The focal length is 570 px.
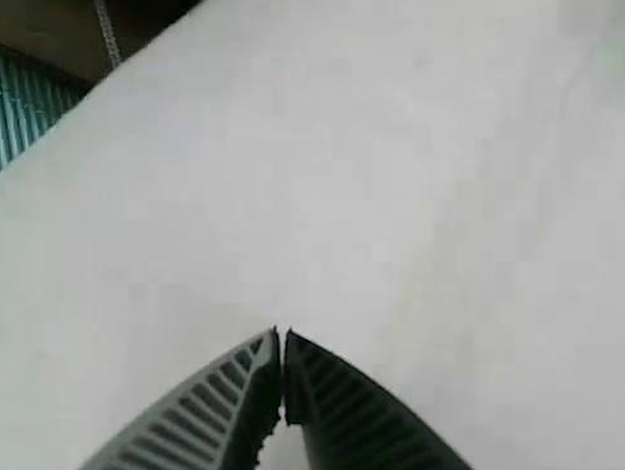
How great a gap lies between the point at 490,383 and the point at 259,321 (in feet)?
0.220

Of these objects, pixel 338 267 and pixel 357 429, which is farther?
pixel 338 267

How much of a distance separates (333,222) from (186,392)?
7.2cm

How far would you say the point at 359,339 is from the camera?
150 mm

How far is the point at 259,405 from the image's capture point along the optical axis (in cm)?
11.0

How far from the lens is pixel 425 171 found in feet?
0.502

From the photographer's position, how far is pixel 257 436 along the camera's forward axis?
0.352 ft

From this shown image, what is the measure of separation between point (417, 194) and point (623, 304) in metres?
0.054

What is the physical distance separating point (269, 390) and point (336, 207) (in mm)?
63

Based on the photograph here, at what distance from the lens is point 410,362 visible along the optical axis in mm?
142

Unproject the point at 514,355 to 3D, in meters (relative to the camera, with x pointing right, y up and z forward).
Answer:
(0.046, -0.027, 0.131)

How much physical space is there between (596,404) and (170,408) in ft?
0.285

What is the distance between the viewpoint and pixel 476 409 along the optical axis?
0.433ft

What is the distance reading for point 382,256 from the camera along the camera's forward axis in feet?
0.497

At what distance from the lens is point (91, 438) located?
18.9 cm

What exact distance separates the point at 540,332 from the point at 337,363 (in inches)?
1.92

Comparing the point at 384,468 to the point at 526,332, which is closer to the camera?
the point at 384,468

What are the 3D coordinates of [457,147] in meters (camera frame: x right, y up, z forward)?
(0.038, 0.023, 0.151)

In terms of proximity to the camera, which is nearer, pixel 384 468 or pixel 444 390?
pixel 384 468

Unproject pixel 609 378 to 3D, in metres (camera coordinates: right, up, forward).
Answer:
(0.062, -0.030, 0.120)

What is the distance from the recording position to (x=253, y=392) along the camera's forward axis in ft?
0.352
